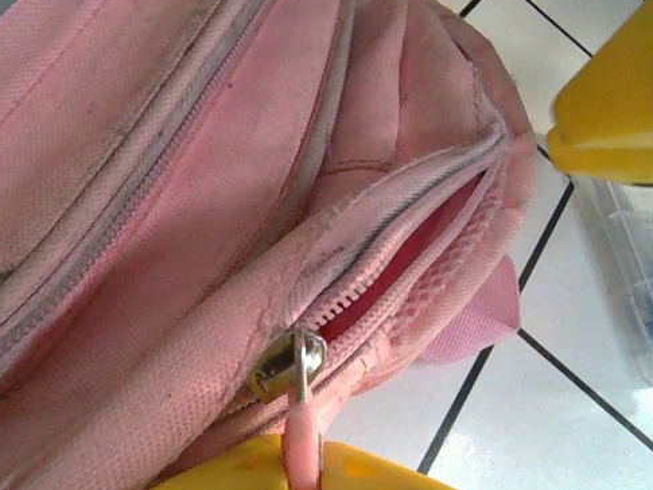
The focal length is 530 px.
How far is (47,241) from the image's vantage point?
96 millimetres

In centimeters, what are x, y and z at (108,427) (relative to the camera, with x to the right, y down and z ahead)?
(-3.1, 2.6, 7.2)

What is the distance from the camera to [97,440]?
0.231ft

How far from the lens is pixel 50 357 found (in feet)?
0.313

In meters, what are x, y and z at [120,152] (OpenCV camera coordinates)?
(-0.043, -0.019, 0.109)

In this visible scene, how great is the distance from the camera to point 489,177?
137 millimetres

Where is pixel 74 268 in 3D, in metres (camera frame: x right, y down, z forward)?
(-0.048, 0.004, 0.098)

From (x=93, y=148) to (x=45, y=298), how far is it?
3.3cm

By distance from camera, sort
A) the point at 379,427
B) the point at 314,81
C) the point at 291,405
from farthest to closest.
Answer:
the point at 379,427, the point at 314,81, the point at 291,405

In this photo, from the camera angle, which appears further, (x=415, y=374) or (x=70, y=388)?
(x=415, y=374)

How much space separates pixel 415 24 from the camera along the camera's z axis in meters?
0.175

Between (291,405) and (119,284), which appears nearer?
(291,405)

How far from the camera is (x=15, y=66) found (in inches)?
4.23

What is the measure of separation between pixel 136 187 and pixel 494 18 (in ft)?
0.897

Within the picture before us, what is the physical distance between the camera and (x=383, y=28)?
174 mm

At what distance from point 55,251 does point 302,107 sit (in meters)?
0.074

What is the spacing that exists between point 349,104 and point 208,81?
4.6 centimetres

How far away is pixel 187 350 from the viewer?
0.080 m

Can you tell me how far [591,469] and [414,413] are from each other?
8.1cm

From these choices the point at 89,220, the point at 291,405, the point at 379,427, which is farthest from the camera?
the point at 379,427

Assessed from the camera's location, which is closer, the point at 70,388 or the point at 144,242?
the point at 70,388

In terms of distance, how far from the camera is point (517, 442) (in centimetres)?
20.5
